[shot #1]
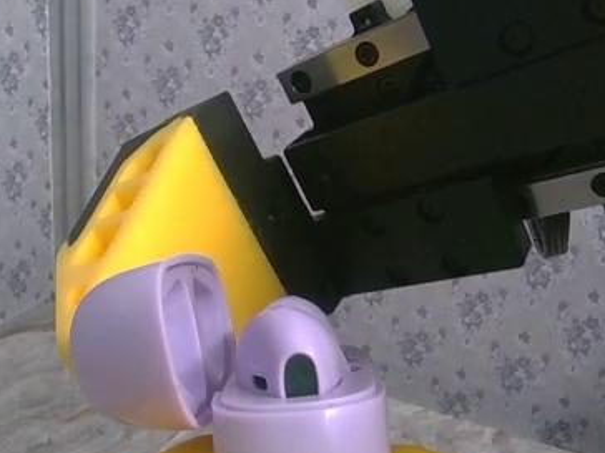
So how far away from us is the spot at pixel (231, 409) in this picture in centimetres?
About 6.9 centimetres from the camera.

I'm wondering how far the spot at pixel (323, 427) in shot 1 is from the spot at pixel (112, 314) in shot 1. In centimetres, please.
Looks like 2.6 centimetres.

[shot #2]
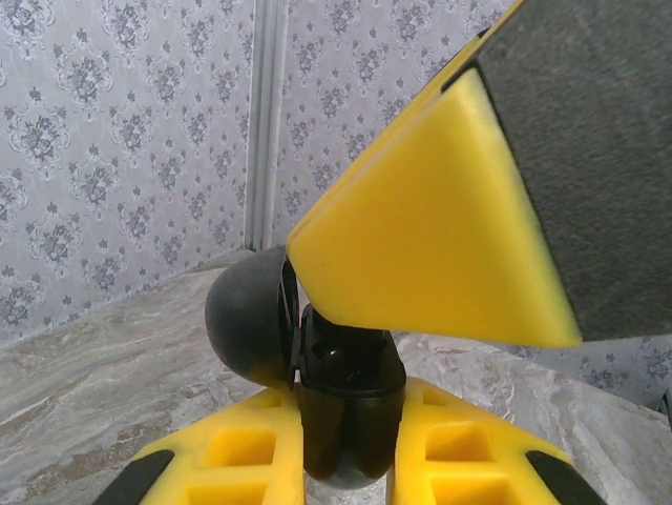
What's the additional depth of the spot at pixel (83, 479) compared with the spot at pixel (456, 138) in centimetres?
Just about 29.9 centimetres.

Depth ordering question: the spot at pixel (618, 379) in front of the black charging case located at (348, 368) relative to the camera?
nope

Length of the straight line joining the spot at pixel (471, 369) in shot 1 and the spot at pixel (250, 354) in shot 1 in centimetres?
I'd say 72.4 centimetres.

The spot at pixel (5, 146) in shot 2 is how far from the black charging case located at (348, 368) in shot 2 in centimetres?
Somewhere around 52.9 centimetres.

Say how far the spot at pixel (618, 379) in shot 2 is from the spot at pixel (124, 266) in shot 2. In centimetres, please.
Roughly 75.4 centimetres.

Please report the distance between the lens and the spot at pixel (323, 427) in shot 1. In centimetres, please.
6.6 centimetres, roughly.

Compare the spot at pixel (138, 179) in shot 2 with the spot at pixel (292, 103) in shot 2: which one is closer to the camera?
The spot at pixel (138, 179) in shot 2 is nearer the lens.

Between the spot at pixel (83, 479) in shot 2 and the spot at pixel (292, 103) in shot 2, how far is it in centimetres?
Roughly 62.0 centimetres in a straight line.

